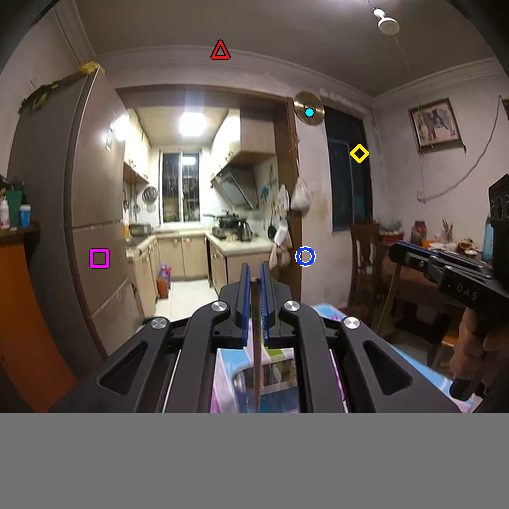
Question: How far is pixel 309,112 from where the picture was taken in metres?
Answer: 1.59 m.

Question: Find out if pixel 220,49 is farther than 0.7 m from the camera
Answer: Yep.

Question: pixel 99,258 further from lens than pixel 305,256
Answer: Nope.

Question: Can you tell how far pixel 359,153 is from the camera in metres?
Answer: 2.02 m.

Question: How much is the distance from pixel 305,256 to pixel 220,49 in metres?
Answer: 1.99 m.

